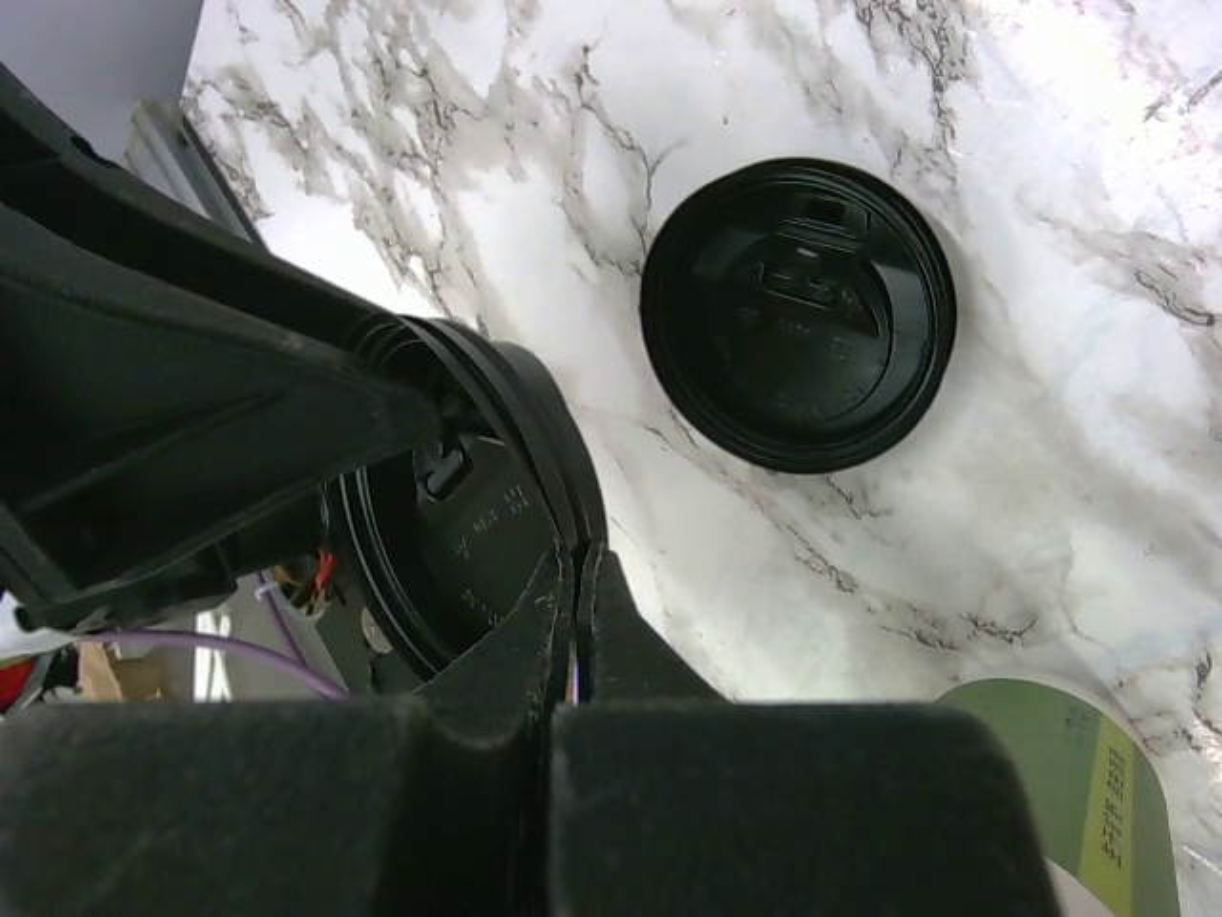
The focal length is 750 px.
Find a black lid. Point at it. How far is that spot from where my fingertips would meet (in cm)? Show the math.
Where the fingertips would meet: pixel (585, 562), depth ~ 14.9 cm
Black lid: pixel (799, 291), depth ~ 22.3 cm
Ahead = object depth - fingertip depth = 22.3 - 14.9 = 7.4 cm
Right of the fingertips ~ 6.0 cm
Down from the fingertips ~ -7.1 cm
Straight-line distance = sqrt(ahead**2 + right**2 + down**2) = sqrt(7.4**2 + 6.0**2 + (-7.1)**2) = 11.9 cm
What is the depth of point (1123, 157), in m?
0.19
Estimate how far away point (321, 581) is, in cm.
45.6
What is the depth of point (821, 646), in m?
0.27
